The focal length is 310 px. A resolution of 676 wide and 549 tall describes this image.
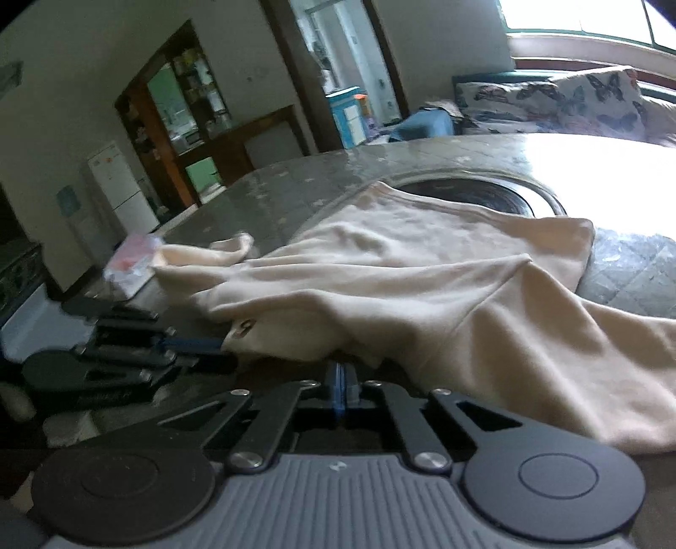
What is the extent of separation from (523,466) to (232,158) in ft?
10.646

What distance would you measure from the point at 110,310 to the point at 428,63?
2.150 metres

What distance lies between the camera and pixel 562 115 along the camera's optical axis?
3.691 feet

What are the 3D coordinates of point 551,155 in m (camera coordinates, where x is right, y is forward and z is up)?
(0.317, 0.353, 0.204)

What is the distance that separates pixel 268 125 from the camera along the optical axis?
2138 millimetres

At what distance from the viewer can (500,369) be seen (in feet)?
0.493

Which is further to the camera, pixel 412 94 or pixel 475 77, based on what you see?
pixel 412 94

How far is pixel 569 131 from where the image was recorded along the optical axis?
3.705ft

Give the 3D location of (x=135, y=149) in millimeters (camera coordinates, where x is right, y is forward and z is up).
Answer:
(-3038, 3635, 2161)

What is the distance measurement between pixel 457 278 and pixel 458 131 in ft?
5.340

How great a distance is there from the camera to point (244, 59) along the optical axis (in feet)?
6.839

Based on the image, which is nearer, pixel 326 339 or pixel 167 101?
pixel 326 339

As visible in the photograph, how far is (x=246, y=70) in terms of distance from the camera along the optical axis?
2.162 m

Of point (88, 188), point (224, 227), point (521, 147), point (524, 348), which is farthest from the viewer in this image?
point (88, 188)

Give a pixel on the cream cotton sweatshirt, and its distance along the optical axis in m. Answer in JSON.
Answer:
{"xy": [423, 275], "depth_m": 0.189}

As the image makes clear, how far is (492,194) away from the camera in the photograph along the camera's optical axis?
31.7 cm

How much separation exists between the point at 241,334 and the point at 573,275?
0.244 metres

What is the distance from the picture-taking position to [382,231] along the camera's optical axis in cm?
31.9
